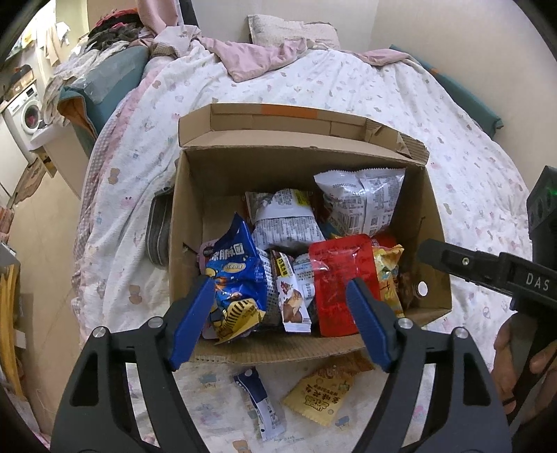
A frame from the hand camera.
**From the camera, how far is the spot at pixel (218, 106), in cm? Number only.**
30.9

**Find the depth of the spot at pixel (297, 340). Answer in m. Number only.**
0.184

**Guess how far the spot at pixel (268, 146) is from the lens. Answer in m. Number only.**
0.188

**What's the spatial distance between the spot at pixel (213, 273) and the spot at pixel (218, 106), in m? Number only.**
0.276

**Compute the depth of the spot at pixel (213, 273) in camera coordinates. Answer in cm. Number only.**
17.5

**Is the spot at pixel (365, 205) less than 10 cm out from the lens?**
no

